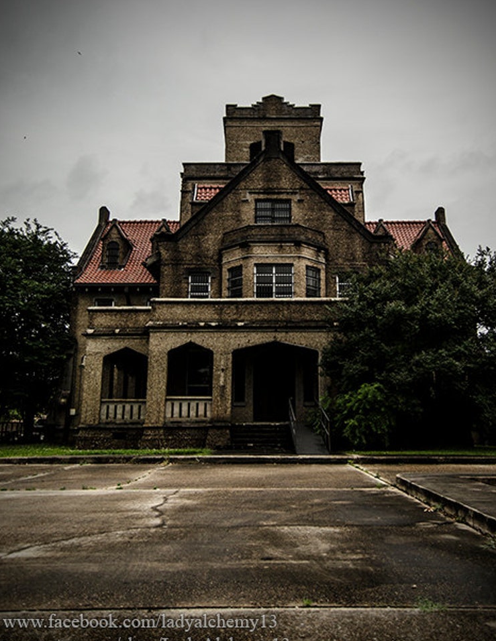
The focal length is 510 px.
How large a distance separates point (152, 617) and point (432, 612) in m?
1.75

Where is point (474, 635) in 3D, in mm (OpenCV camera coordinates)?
(1277, 1773, 2846)

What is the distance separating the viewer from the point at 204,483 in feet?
32.6

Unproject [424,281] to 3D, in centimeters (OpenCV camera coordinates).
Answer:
(645, -142, 1838)

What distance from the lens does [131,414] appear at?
2110cm

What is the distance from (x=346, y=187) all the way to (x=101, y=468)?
22.4 metres

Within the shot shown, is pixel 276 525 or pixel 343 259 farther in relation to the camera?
pixel 343 259

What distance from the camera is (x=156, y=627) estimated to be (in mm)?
3006

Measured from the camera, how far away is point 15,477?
11758 millimetres

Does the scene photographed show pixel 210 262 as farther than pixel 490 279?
Yes

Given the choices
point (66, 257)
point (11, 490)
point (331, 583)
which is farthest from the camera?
point (66, 257)

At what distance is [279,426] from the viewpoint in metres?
20.2

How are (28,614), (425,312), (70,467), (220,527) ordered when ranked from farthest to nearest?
(425,312) > (70,467) > (220,527) > (28,614)

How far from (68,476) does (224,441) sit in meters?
8.30

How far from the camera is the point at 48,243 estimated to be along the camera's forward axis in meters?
31.2

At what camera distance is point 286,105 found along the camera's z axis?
33591 mm

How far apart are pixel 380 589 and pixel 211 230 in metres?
22.3

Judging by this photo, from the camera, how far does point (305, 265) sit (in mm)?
23212

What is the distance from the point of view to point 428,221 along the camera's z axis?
29628 mm

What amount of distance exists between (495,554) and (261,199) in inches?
876

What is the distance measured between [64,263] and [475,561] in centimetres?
3079

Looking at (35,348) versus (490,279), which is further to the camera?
(35,348)

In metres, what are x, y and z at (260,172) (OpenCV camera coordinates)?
(0.64, -7.45, 25.33)
